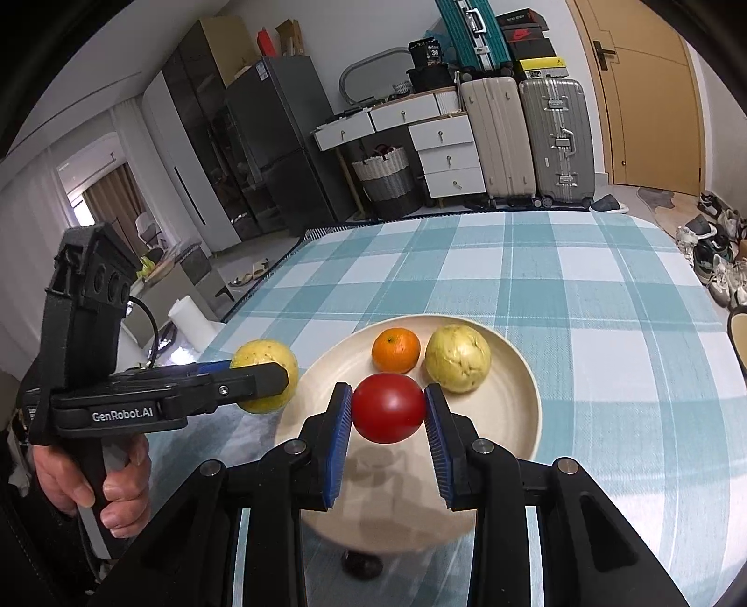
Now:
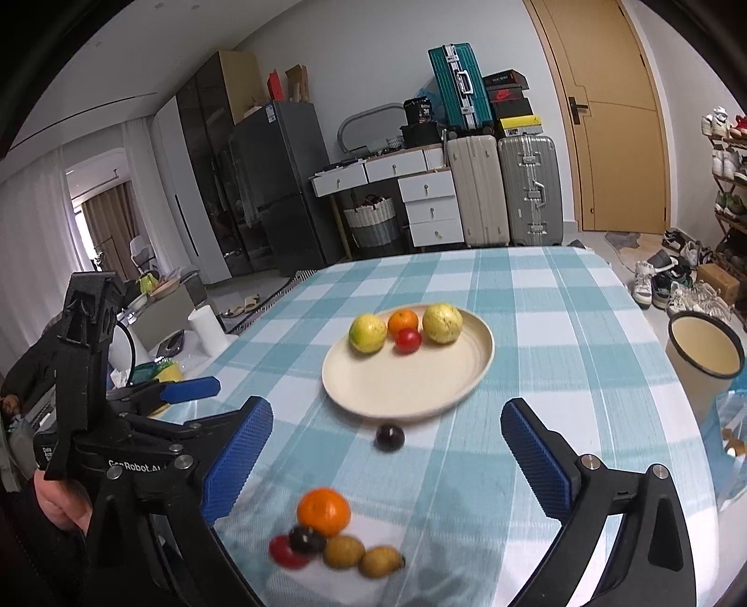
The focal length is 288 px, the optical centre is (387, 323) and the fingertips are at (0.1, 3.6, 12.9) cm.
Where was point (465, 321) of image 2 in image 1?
[495, 353]
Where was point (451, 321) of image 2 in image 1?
[471, 364]
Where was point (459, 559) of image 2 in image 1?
out of view
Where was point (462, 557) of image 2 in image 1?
out of view
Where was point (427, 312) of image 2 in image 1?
[433, 344]
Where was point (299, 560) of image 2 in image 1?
out of view
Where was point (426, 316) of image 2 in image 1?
[431, 353]
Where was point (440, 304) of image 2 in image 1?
[456, 328]
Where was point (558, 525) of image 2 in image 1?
out of view
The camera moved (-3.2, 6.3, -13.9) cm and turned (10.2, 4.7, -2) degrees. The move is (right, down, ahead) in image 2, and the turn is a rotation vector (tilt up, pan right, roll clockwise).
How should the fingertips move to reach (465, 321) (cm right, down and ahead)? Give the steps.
Match in image 1: (495, 353)
Lens distortion: small
Corrected for the turn = (495, 353) rotated by (-10.2, -4.7, 2) degrees = (470, 408)
Parallax in y = 408 - 321 = 87 px
Pixels from centre = 408 - 323 = 85 px
Depth = (focal length * move down - pixels from centre * move ahead) / parallax = (288 * 6.3 - 85 * (-13.9)) / 87 = (1814.4 - (-1181.5)) / 87 = 2995.9 / 87 = 34.4 cm
Right of the camera ≈ 9.6 cm
Down from the camera ≈ -0.2 cm
From the fingertips = (right, down, depth) - fingertips = (9.6, -0.2, 34.4) - (0.1, 3.6, 12.9) = (9.5, -3.8, 21.5) cm
Between the fingers? no
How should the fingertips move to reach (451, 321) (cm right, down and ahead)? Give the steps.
Match in image 1: (471, 364)
Lens distortion: small
Corrected for the turn = (471, 364) rotated by (-10.2, -4.7, 2) degrees = (446, 419)
Parallax in y = 419 - 321 = 98 px
Pixels from centre = 419 - 323 = 96 px
Depth = (focal length * move down - pixels from centre * move ahead) / parallax = (288 * 6.3 - 96 * (-13.9)) / 98 = (1814.4 - (-1334.4)) / 98 = 3148.8 / 98 = 32.1 cm
Right of the camera = (x - centre x) * depth / focal length = (451 - 387) * 32.1 / 288 = 7.1 cm
Down from the camera = (y - centre y) * depth / focal length = (321 - 323) * 32.1 / 288 = -0.2 cm
From the fingertips = (right, down, depth) - fingertips = (7.1, -0.2, 32.1) - (0.1, 3.6, 12.9) = (7.0, -3.8, 19.2) cm
Between the fingers? no
